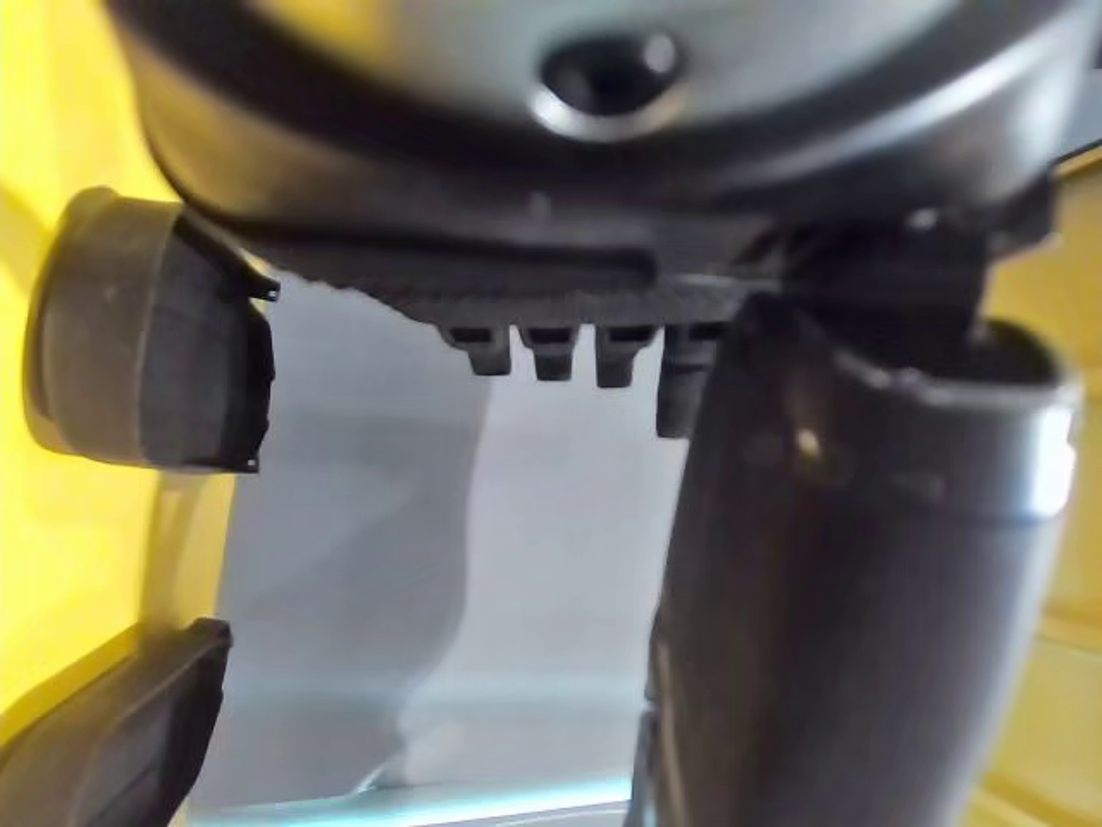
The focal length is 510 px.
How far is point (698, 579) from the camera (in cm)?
6.1
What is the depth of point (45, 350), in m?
0.209
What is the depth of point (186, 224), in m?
0.260
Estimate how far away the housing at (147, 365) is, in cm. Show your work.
Physical size ≈ 12.7 cm
Opposite edges: (136, 466), (167, 204)
Size in pixels = √((167 - 136)² + (466 - 204)²) = 264 px
Depth = focal length · physical size / size in pixels = 510 · 12.7 / 264 = 24.5 cm
